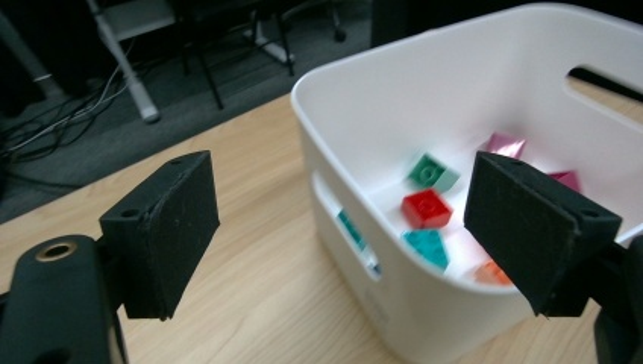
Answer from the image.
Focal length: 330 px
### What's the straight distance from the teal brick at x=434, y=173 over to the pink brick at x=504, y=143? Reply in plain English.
8.3 cm

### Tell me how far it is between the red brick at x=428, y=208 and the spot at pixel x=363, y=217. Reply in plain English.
Around 15.3 cm.

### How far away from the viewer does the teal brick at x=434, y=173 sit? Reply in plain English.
I'd estimate 31.5 cm.

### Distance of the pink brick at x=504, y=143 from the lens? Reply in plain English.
33.0 cm.

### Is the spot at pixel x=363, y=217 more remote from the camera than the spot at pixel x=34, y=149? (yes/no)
no

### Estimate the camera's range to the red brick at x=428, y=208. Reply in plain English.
Close to 29.0 cm.

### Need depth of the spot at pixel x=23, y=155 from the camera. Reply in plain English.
Somewhere near 151.4 cm.

